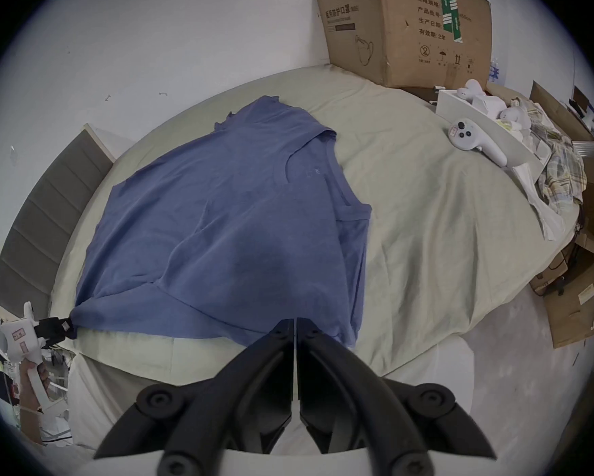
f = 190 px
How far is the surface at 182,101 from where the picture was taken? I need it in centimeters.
It's about 77.9 centimeters away.
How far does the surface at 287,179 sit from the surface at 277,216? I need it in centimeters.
roughly 6.6 centimeters
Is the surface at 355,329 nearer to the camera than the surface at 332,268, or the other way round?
Going with the surface at 355,329.
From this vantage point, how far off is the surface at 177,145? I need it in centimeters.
Estimated at 47.6 centimeters.
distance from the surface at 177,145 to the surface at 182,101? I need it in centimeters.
It comes to 63.3 centimeters.
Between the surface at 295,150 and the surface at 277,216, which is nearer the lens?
The surface at 277,216.
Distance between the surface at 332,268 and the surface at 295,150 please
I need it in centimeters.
About 20.7 centimeters apart.
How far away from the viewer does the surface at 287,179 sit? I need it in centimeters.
Roughly 26.5 centimeters from the viewpoint.
